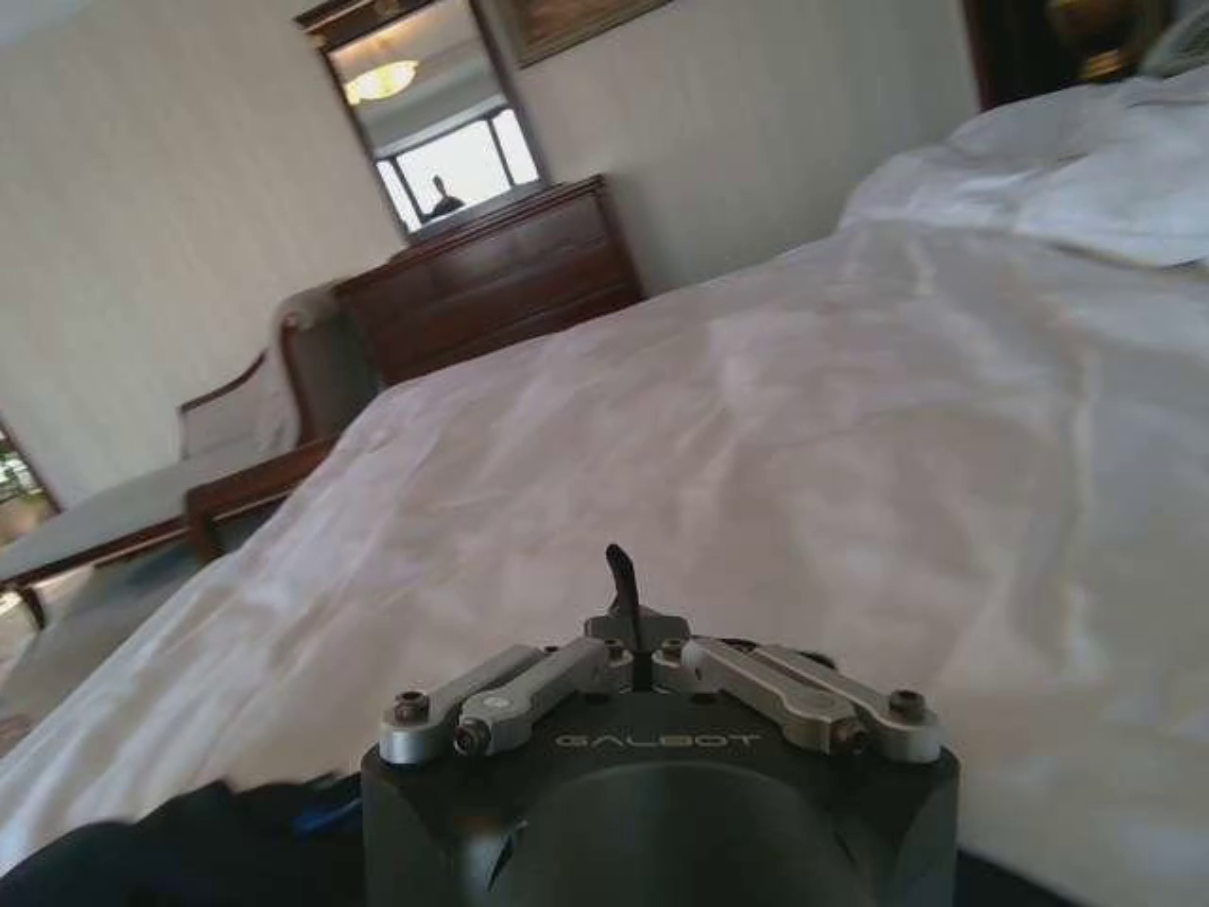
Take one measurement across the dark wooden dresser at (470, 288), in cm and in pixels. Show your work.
True size ≈ 112.5 cm
Opposite edges: (359, 329), (620, 235)
Apparent size = √((620 - 359)² + (329 - 235)²) = 277 px
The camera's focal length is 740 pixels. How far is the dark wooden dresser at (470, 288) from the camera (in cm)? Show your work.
Depth = focal length · true size / apparent size = 740 · 112.5 / 277 = 300.5 cm
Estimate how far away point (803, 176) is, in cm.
321.1
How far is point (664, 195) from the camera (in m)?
3.26
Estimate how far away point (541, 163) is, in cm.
319.6
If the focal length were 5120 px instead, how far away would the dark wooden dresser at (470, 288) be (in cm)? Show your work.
Depth = focal length · true size / apparent size = 5120 · 112.5 / 277 = 2079.4 cm
